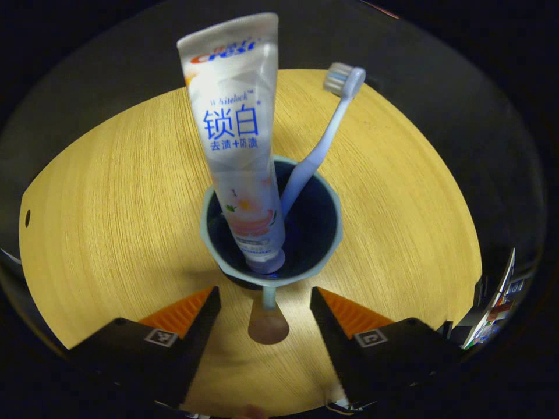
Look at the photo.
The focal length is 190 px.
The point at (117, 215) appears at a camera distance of 182 mm.
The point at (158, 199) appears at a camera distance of 197 mm.
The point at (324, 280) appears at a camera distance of 190 mm.
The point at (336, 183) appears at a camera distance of 227 mm.
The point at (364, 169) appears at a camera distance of 239 mm.
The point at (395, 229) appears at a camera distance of 217 mm.
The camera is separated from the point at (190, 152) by 223 mm.
